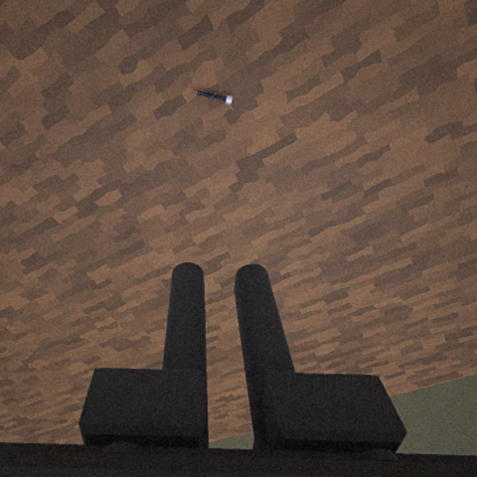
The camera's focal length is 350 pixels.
The approach-axis offset between the TCP and the bolt is 0.23 m.
Ignoring sideways offset, the spot at (78, 36) is ahead of the fingertips along the gripper's pointing direction by 0.24 m.
The planar move that aligns the end effector with the spot at (78, 36) is 0.10 m to the left and 0.06 m up.
